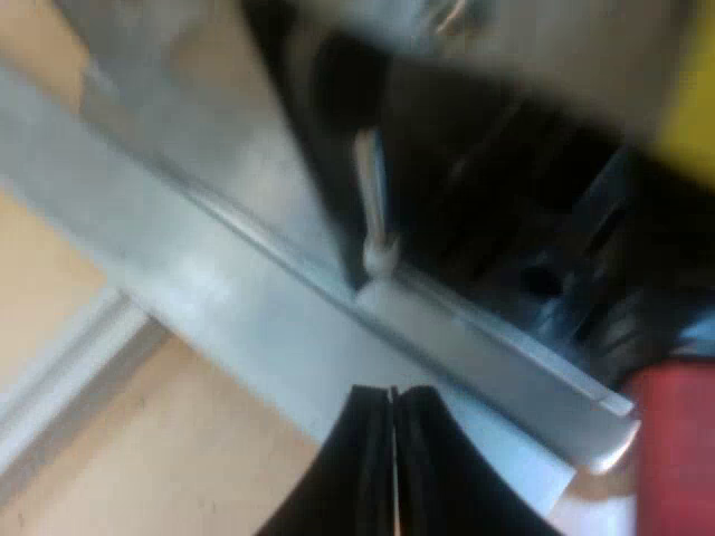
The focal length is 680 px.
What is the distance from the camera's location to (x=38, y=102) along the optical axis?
344 millimetres

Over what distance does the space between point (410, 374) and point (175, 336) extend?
13.3 cm

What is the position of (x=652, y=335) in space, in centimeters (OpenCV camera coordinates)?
(11.0, 1.9, 26.2)

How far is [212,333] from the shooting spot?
28.5 cm

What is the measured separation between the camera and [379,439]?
9.7cm

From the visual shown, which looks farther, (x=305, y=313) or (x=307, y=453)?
(x=307, y=453)

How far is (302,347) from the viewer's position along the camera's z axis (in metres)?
0.279

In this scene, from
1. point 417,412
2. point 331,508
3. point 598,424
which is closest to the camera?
point 331,508

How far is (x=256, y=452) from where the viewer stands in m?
0.314

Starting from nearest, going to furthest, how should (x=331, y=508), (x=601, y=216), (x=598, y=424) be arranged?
(x=331, y=508)
(x=598, y=424)
(x=601, y=216)

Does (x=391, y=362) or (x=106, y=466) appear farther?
(x=106, y=466)

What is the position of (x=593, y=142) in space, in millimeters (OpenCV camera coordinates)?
(100, -63, 300)

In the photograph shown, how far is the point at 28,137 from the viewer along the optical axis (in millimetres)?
336

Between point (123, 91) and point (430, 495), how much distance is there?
0.261 m

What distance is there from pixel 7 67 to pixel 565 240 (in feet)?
0.976

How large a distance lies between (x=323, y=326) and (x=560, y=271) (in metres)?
0.099

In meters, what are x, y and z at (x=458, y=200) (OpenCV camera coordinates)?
(0.040, -0.037, 0.292)

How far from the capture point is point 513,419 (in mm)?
261

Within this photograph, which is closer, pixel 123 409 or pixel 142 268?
pixel 142 268

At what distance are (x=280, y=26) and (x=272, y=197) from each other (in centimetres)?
15.3

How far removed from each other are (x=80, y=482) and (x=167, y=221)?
0.417 feet

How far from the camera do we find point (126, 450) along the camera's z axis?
1.049ft

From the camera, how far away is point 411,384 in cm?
26.9
